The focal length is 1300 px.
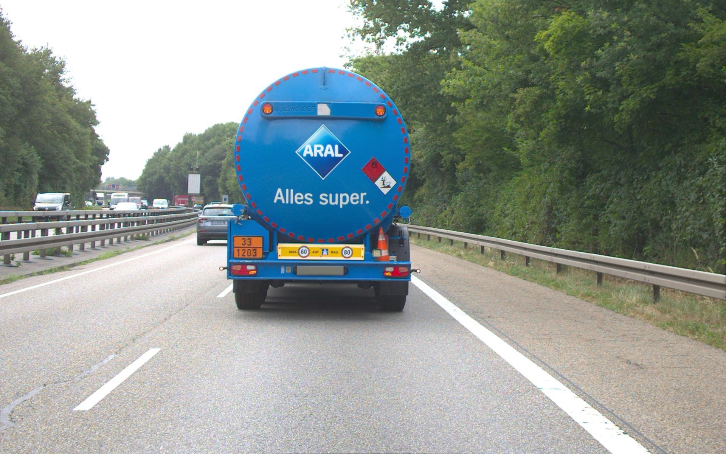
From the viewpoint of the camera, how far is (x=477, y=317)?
62.6 feet

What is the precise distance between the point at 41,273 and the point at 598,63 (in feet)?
45.1

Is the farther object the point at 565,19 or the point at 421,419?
the point at 565,19

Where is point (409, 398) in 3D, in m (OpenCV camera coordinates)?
(0.39, 1.40, 10.32)

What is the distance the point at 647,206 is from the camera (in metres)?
32.4

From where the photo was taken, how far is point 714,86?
28.1 meters

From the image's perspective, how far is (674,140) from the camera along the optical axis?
30.9 m

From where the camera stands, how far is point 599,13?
107ft

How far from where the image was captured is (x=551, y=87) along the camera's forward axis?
33506 mm

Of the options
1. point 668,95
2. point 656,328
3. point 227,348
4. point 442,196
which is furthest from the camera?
point 442,196

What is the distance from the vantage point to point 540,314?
772 inches

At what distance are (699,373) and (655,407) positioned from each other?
7.80ft

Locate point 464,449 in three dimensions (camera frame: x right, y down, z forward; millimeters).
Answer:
(646, 1396, 8019)

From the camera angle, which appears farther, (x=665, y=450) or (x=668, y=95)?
(x=668, y=95)

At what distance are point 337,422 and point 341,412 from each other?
1.12ft

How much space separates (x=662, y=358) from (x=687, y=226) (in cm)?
1532

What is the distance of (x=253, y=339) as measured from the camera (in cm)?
1505

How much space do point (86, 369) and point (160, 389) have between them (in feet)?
5.10

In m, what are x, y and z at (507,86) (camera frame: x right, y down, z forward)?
(4.21, -3.87, 37.09)

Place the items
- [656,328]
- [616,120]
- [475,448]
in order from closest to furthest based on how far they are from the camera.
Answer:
[475,448] < [656,328] < [616,120]

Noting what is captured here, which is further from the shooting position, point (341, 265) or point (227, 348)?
point (341, 265)

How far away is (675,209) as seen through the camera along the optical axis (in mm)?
30018

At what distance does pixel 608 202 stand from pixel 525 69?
177 inches
